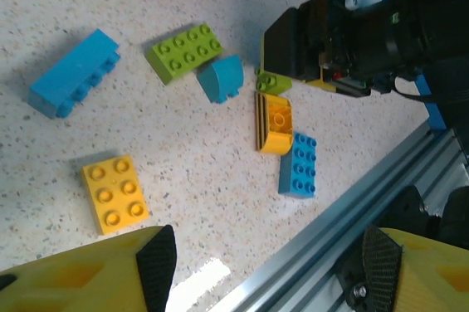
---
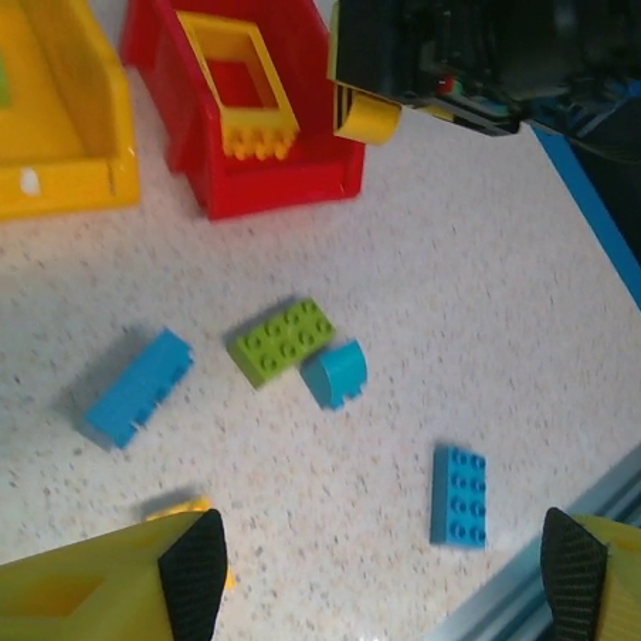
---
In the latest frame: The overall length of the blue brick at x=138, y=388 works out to 63 mm.
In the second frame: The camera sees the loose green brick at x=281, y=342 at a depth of 344 mm.
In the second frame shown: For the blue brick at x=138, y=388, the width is 24 mm.
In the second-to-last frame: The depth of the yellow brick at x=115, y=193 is 219 mm.
